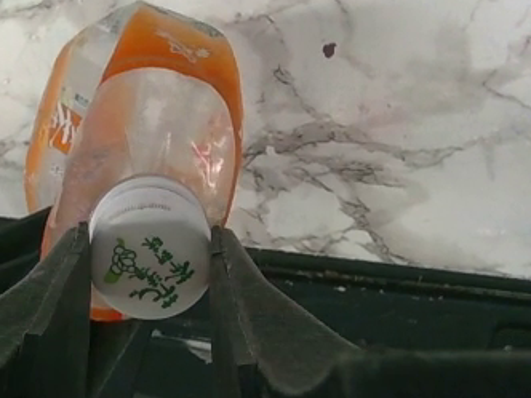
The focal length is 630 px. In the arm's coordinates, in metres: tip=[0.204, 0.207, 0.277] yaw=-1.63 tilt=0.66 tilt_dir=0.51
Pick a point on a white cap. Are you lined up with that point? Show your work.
White cap: at (149, 256)
Spot straight below the gripper: (156, 246)
Offset right in the picture: about 0.001 m
Offset up in the picture: about -0.001 m
Picture right, in the arm's axes = (cos(yaw), sin(yaw)) = (cos(-1.63), sin(-1.63)) = (-0.059, -0.998)
Picture up, in the arm's axes = (-sin(yaw), cos(yaw)) = (0.998, -0.059)
Move = offset right * picture right + offset up * picture up = 0.001 * (-0.059, -0.998) + (-0.001) * (0.998, -0.059) = (-0.001, -0.001) m
Goal = tip + move = (0.204, 0.207) + (-0.001, -0.001) = (0.203, 0.206) m
Distance to move = sqrt((-0.001)^2 + (-0.001)^2) = 0.001 m
Lined up (within 0.02 m)? 0.001 < 0.02, so yes
